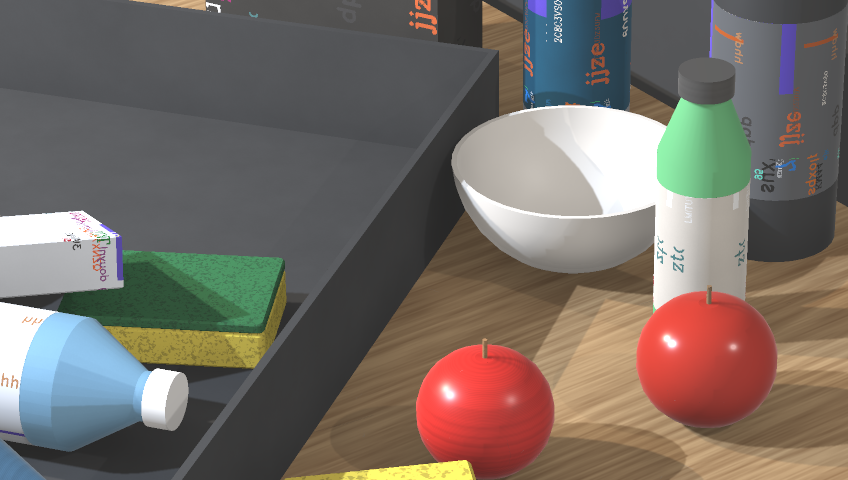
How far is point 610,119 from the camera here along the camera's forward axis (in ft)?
5.805

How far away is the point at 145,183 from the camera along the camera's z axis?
1812 mm

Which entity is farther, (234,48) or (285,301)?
(234,48)

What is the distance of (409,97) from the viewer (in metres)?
1.830

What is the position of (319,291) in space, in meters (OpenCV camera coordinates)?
(-0.054, 0.027, 1.553)

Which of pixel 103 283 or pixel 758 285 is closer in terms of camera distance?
pixel 103 283

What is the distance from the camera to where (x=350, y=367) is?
1.618 metres

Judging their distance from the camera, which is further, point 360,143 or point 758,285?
point 360,143

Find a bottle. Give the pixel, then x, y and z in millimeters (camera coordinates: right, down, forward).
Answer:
(702,188), at (147, -27, 1593)

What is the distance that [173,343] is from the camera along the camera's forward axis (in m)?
1.620

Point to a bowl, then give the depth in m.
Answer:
(562, 181), 1.776 m

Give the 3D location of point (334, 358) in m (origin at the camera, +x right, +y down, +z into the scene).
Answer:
(-0.047, 0.063, 1.590)

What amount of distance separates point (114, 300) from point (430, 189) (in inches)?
7.78

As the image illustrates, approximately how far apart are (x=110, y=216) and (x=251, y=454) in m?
0.327

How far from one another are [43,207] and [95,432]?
287 millimetres

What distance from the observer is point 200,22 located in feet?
6.084

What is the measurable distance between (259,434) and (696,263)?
10.66 inches

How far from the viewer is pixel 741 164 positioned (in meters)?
1.595

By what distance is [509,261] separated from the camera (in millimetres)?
1729
